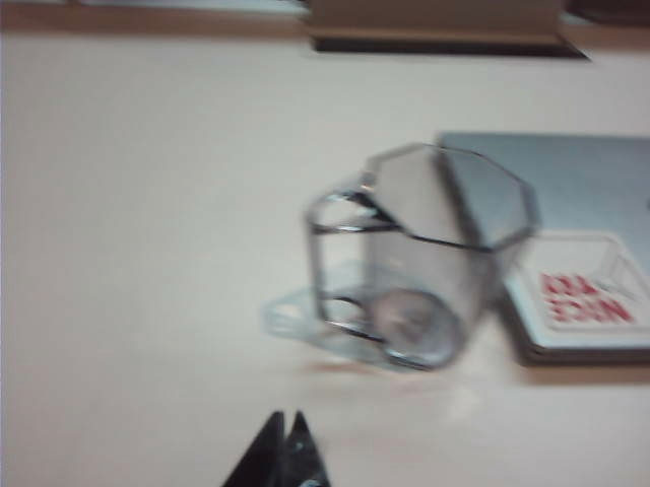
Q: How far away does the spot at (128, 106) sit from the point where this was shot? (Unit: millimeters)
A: The camera is 456 millimeters from the spot at (128, 106).
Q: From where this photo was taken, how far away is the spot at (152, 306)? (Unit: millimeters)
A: Looks like 284 millimeters.
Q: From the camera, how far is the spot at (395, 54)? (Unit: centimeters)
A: Estimated at 59.4 centimeters.
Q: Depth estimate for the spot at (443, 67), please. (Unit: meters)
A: Around 0.573 meters.
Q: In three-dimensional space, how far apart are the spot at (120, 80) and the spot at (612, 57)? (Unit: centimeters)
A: Estimated: 62.8 centimeters.
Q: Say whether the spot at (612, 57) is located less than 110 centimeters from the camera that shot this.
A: yep
